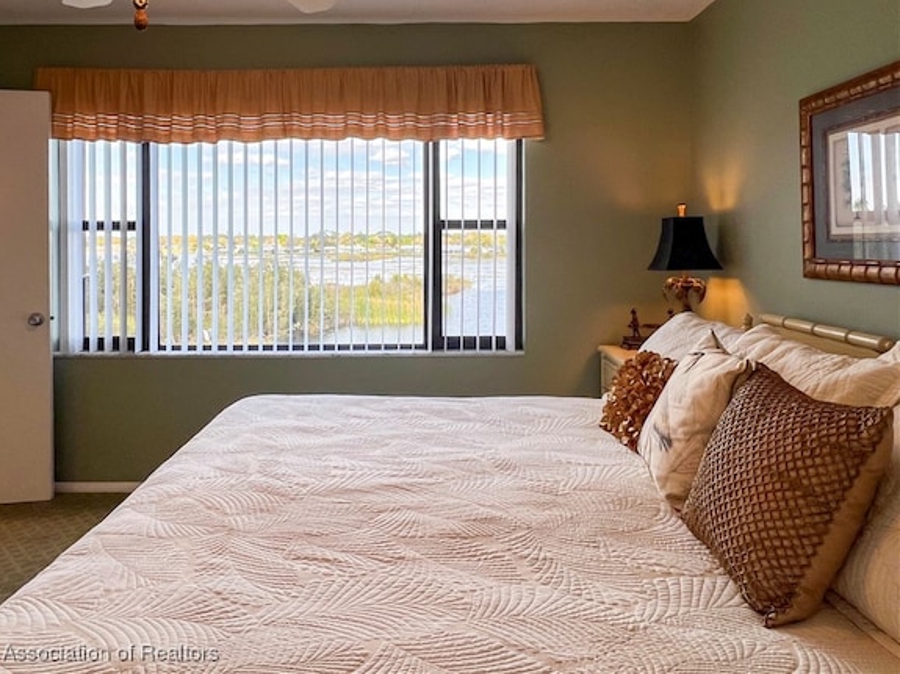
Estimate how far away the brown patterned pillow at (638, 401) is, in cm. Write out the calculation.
Opposite edges: (653, 352), (613, 437)
True span ≈ 27.6 cm
Apparent span = √((653 - 613)² + (437 - 352)²) = 94 px
Focal length ≈ 750 px
Distance = focal length · true span / apparent span = 750 · 27.6 / 94 = 220.2 cm
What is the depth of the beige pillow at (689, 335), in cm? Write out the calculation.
Opposite edges: (640, 349), (745, 329)
True span ≈ 36.3 cm
Apparent span = √((745 - 640)² + (349 - 329)²) = 107 px
Distance = focal length · true span / apparent span = 750 · 36.3 / 107 = 254.4 cm
